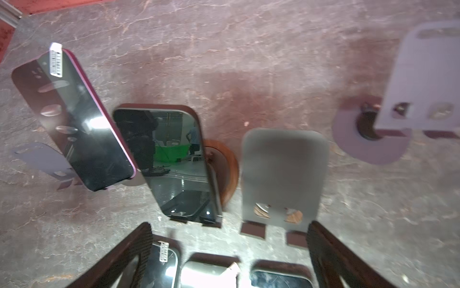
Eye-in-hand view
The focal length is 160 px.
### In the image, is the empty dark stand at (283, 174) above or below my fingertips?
above

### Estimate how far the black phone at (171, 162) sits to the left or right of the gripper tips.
left by 4.7 centimetres

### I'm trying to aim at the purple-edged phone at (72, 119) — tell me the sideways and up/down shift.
left by 17.0 centimetres, up by 2.5 centimetres

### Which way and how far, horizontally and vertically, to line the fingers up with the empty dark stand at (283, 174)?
right by 5.0 centimetres, up by 0.1 centimetres

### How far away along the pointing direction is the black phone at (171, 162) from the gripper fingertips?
approx. 5.8 centimetres

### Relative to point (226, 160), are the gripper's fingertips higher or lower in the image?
lower

